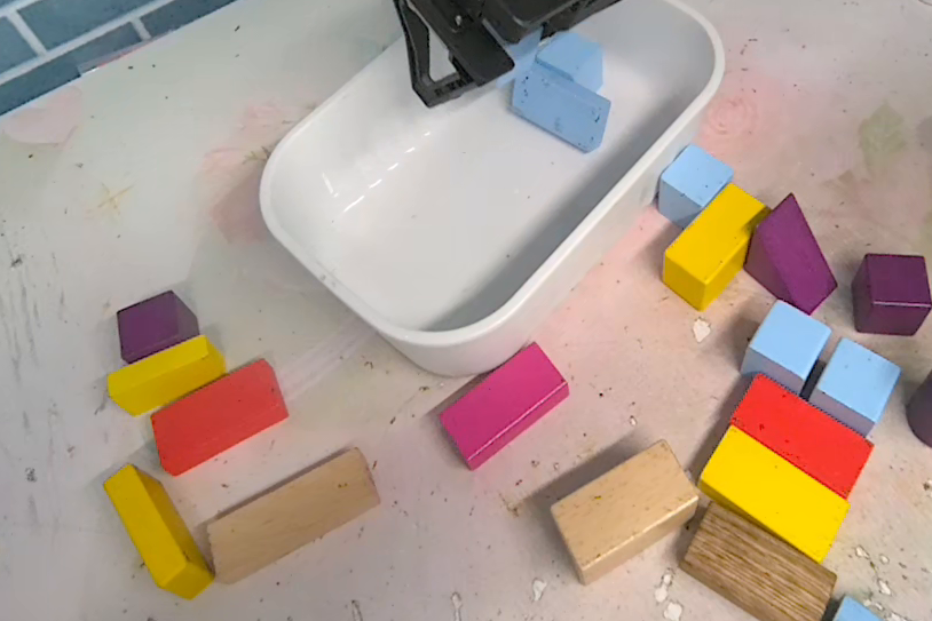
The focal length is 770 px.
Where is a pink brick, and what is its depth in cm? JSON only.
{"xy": [523, 387], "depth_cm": 37.5}
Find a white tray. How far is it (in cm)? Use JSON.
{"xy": [448, 215], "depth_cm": 44.6}
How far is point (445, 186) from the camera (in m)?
0.46
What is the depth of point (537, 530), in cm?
35.3
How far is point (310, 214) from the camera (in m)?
0.42
